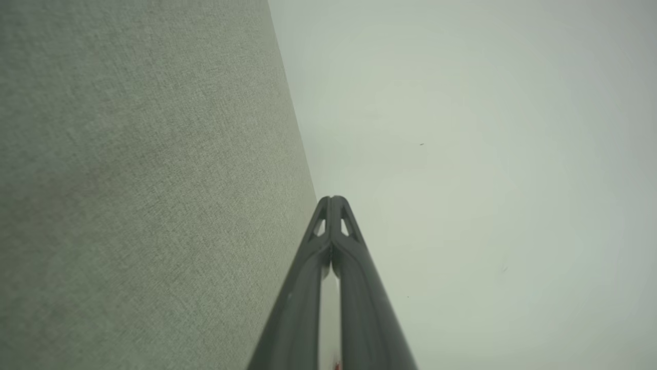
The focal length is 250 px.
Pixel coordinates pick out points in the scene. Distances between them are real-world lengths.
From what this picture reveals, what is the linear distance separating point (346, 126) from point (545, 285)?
0.720m

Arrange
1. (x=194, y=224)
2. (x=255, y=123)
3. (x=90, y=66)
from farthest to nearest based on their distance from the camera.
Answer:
(x=255, y=123) → (x=194, y=224) → (x=90, y=66)

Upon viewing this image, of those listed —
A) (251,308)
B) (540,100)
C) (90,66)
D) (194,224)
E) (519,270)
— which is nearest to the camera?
(90,66)

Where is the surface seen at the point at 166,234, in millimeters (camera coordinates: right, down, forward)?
(-87, 31, 135)

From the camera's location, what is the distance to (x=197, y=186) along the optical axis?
15.5 centimetres

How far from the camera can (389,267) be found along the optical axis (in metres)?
0.775

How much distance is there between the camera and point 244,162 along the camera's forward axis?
204 millimetres

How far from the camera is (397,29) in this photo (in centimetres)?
47.9

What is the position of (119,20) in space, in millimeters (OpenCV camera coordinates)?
(-99, -76, 114)

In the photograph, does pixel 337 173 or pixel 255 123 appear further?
pixel 337 173

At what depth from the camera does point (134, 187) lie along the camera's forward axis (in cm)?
12.0

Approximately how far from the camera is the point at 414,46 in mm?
487

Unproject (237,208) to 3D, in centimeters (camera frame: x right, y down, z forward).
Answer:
(-6.8, 2.3, 19.2)

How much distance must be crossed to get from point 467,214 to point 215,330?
2.105ft

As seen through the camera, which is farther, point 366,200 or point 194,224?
point 366,200

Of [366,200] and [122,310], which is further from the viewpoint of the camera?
[366,200]

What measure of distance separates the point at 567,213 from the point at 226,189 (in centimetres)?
76.2

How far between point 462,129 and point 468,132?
0.015m

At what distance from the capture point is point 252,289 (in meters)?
0.206

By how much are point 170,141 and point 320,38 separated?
461 millimetres

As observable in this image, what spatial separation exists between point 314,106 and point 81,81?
500 mm

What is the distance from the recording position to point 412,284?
0.752m

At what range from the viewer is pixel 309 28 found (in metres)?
0.502
